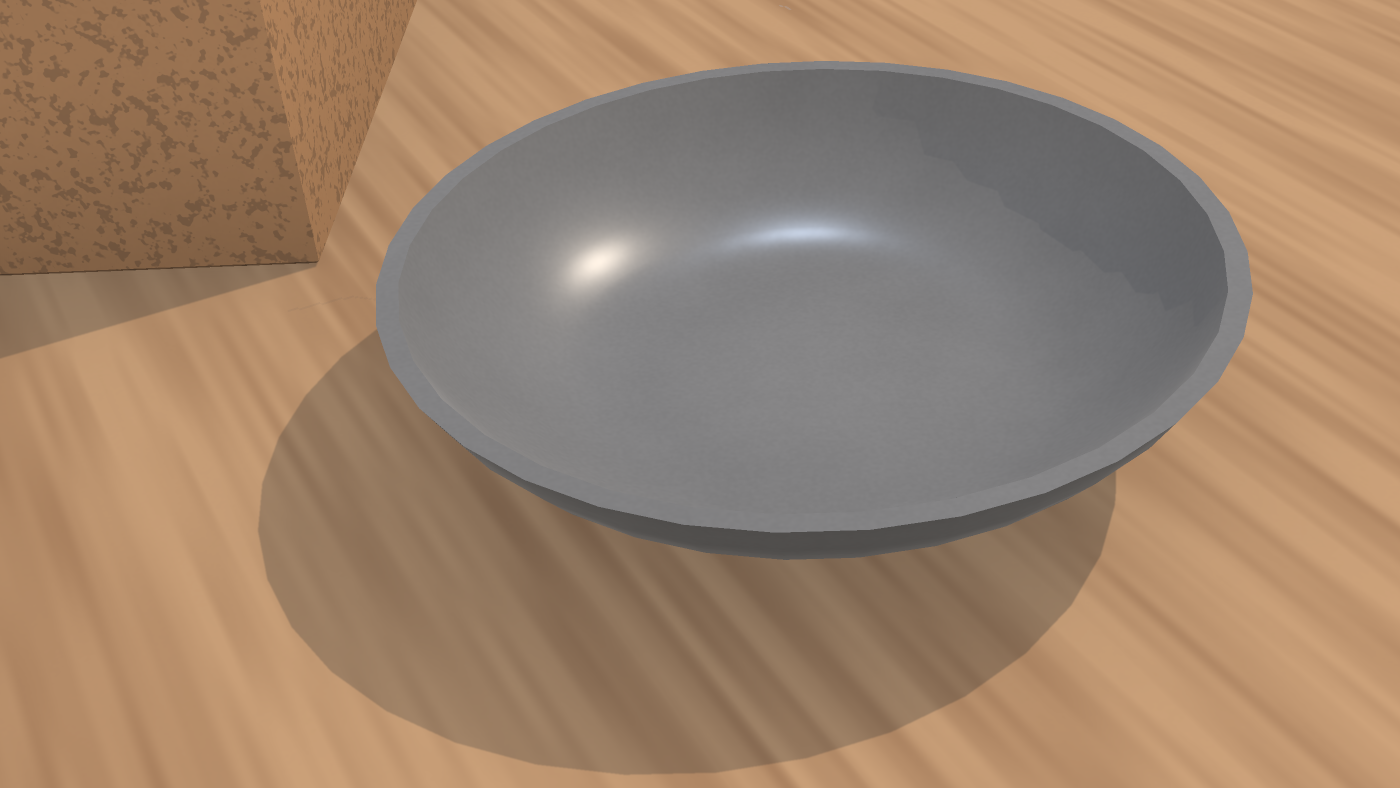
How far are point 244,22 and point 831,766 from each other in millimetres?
144

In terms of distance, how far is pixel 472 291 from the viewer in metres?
0.237

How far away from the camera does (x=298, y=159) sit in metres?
0.265

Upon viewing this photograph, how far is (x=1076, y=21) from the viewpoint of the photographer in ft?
1.098

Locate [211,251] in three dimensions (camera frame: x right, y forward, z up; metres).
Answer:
(-0.081, 0.274, 0.024)

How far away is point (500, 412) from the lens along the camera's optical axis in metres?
0.219

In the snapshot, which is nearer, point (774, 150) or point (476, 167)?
point (476, 167)

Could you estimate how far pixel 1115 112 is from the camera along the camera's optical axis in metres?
0.303

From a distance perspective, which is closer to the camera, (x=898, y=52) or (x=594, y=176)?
(x=594, y=176)

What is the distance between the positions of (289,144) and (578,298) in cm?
5.4

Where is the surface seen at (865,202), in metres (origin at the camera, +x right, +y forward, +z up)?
(0.026, 0.264, 0.031)

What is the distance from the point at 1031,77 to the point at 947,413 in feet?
0.371

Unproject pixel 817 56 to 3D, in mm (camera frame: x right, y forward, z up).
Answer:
(23, 329, 67)

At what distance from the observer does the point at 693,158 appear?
0.266 metres

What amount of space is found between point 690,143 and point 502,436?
7.5 cm

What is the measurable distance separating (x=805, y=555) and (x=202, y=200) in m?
0.133

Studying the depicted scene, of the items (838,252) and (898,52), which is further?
(898,52)

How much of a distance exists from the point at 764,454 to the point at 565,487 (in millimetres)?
44

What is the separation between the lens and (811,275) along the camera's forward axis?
0.257 m

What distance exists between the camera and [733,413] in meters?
0.229

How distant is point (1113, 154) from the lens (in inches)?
9.60

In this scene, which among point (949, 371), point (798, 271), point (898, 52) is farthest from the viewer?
point (898, 52)

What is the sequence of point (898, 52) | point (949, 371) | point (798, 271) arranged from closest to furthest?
point (949, 371)
point (798, 271)
point (898, 52)
